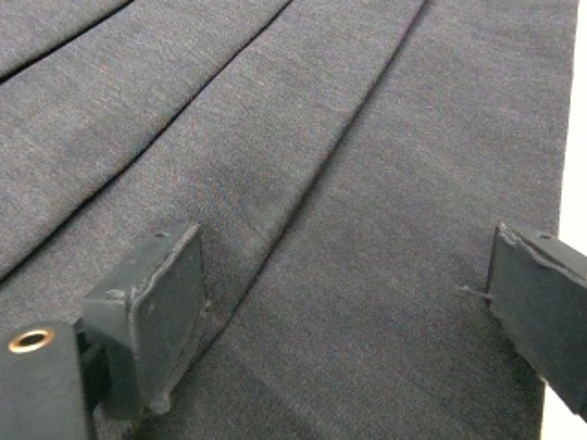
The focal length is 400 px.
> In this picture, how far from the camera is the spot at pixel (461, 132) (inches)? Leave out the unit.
5.0
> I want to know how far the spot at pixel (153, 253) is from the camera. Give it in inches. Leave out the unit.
3.0
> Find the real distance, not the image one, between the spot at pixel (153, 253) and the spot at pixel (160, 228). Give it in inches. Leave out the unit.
0.9
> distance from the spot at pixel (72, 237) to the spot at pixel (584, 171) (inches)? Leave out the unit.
5.7
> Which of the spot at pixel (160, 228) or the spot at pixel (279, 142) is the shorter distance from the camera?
spot at pixel (160, 228)
